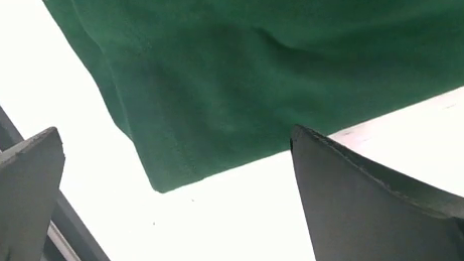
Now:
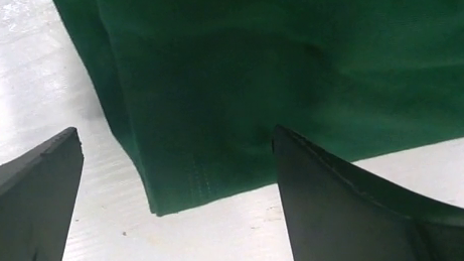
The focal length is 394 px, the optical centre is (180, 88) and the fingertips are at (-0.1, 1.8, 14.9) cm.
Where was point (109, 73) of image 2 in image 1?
[104, 74]
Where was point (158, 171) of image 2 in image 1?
[149, 153]
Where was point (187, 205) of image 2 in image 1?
[181, 181]
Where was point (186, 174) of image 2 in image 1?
[172, 153]
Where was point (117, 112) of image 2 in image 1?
[114, 104]
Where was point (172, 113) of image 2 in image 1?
[152, 100]
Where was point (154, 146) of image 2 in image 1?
[143, 131]
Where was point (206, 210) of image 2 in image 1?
[207, 186]
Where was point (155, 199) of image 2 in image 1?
[153, 177]
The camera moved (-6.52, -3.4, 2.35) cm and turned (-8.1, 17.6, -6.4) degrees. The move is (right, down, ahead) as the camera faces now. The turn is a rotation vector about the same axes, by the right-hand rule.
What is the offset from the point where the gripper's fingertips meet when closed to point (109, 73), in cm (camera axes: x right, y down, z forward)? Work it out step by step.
In image 1: (104, 74)
Lens distortion: small
Without the rotation = (104, 74) rotated by (8.1, -17.6, 6.4) degrees = (-31, -5)
Shift in x = -31 - 109 = -140 px
Pixels from centre = -31 - 180 = -211 px
Depth = (focal length * move right - pixels from centre * move ahead) / shift = (394 * (-6.52) - (-211) * 2.35) / (-140) = (-2568.88 - (-495.85)) / (-140) = -2073.03 / (-140) = 14.8 cm
Right of the camera = (x - centre x) * depth / focal length = (109 - 180) * 14.8 / 394 = -2.7 cm
Down from the camera = (y - centre y) * depth / focal length = (73 - 88) * 14.8 / 394 = -0.6 cm
From the fingertips = (right, down, depth) - fingertips = (-2.7, -0.6, 14.8) - (-0.1, 1.8, 14.9) = (-2.6, -2.4, -0.1) cm
Is that point where the fingertips would close? no
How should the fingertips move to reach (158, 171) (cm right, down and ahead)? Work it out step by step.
In image 1: (149, 153)
Lens distortion: small
Without the rotation = (149, 153) rotated by (8.1, -17.6, 6.4) degrees = (17, 88)
Shift in x = 17 - 158 = -141 px
Pixels from centre = 17 - 180 = -163 px
Depth = (focal length * move right - pixels from centre * move ahead) / shift = (394 * (-6.52) - (-163) * 2.35) / (-141) = (-2568.88 - (-383.05)) / (-141) = -2185.83 / (-141) = 15.5 cm
Right of the camera = (x - centre x) * depth / focal length = (158 - 180) * 15.5 / 394 = -0.9 cm
Down from the camera = (y - centre y) * depth / focal length = (171 - 88) * 15.5 / 394 = 3.3 cm
From the fingertips = (right, down, depth) - fingertips = (-0.9, 3.3, 15.5) - (-0.1, 1.8, 14.9) = (-0.8, 1.5, 0.6) cm
Is that point where the fingertips would close? maybe
